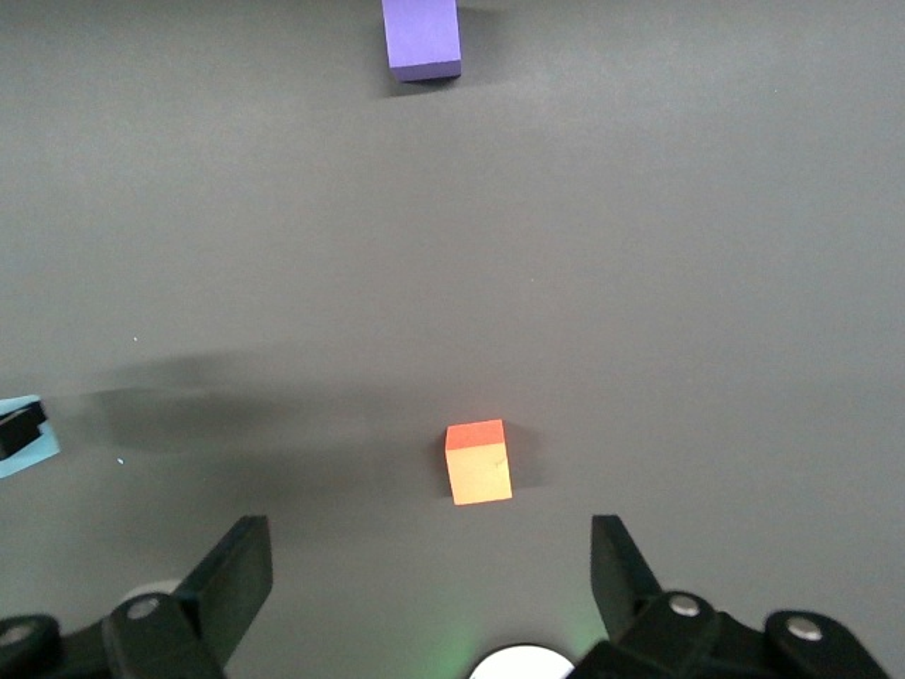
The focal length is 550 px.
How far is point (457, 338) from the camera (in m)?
0.578
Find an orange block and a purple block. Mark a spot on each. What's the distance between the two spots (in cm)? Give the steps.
Orange block: pixel (475, 446), depth ~ 55.1 cm
Purple block: pixel (422, 27), depth ~ 45.7 cm
Offset in the image plane ~ 37.2 cm
Depth offset = 55.1 - 45.7 = 9.4 cm
Straight-line distance = sqrt(offset in the image plane**2 + depth offset**2) = sqrt(37.2**2 + 9.4**2) = 38.4 cm
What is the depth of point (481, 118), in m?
0.523
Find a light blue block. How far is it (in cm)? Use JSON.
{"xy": [43, 449], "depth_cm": 48.1}
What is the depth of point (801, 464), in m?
0.603
